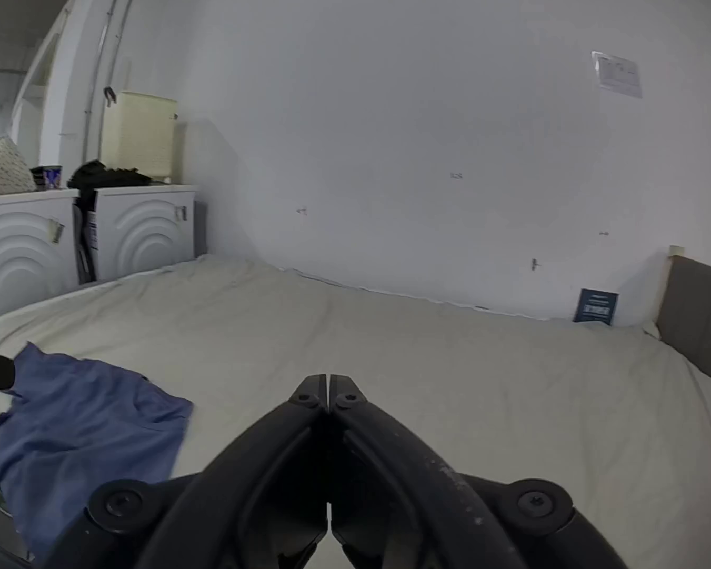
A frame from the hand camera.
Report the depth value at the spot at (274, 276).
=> 1.14 meters
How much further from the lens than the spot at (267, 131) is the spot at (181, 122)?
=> 0.19 meters
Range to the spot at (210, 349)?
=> 0.59 meters
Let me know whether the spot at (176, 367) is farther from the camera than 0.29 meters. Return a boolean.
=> true
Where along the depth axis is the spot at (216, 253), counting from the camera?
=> 1.55 meters
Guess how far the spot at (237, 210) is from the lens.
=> 1.42 meters
